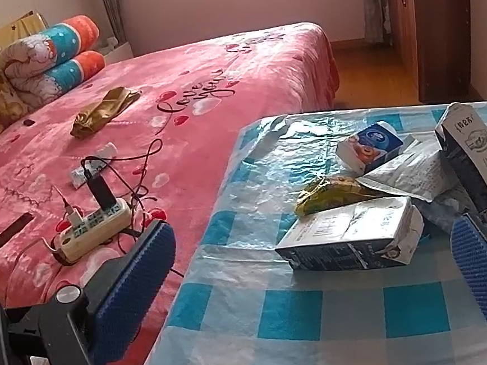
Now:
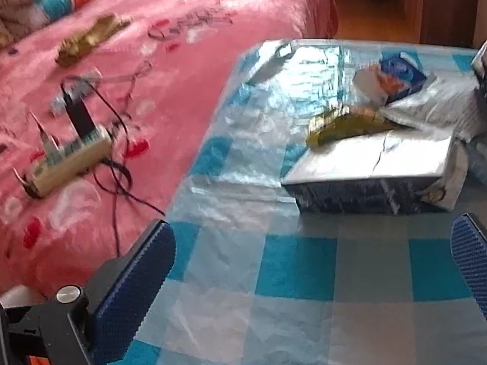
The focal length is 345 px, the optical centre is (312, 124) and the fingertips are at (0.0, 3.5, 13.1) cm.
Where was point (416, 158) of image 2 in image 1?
[377, 224]
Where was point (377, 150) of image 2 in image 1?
[348, 218]
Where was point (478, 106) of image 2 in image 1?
[442, 167]
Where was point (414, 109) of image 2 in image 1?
[386, 175]
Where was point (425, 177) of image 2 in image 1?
[382, 239]
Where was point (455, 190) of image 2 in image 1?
[410, 248]
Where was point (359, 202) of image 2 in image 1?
[336, 261]
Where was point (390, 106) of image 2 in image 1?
[366, 174]
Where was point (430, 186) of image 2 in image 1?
[386, 247]
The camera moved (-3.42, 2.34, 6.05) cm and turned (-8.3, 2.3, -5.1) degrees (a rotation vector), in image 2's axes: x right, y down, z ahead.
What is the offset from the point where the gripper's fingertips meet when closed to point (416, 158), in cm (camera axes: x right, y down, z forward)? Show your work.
Match in image 1: (377, 224)
Lens distortion: small
Corrected for the turn = (377, 224) rotated by (8.3, -2.3, 5.1) degrees = (354, 176)
Shift in x = 354 - 416 = -62 px
Pixels from centre = 354 - 312 = 42 px
Depth = (focal length * move right - pixels from centre * move ahead) / shift = (345 * (-3.42) - 42 * 6.05) / (-62) = (-1179.9 - 254.1) / (-62) = -1434 / (-62) = 23.1 cm
Right of the camera ≈ 7.2 cm
Down from the camera ≈ 2.4 cm
Offset = (right, down, depth) - fingertips = (7.2, 2.4, 23.1) - (0.0, 3.5, 13.1) = (7.2, -1.1, 10.0) cm
Between the fingers? no
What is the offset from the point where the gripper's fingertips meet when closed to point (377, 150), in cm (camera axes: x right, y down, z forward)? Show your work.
Match in image 1: (348, 218)
Lens distortion: small
Corrected for the turn = (348, 218) rotated by (8.3, -2.3, 5.1) degrees = (327, 168)
Shift in x = 327 - 377 = -50 px
Pixels from centre = 327 - 312 = 15 px
Depth = (focal length * move right - pixels from centre * move ahead) / shift = (345 * (-3.42) - 15 * 6.05) / (-50) = (-1179.9 - 90.75) / (-50) = -1270.65 / (-50) = 25.4 cm
Right of the camera = (x - centre x) * depth / focal length = (377 - 312) * 25.4 / 345 = 4.8 cm
Down from the camera = (y - centre y) * depth / focal length = (150 - 124) * 25.4 / 345 = 1.9 cm
Offset = (right, down, depth) - fingertips = (4.8, 1.9, 25.4) - (0.0, 3.5, 13.1) = (4.8, -1.6, 12.3) cm
Between the fingers? no
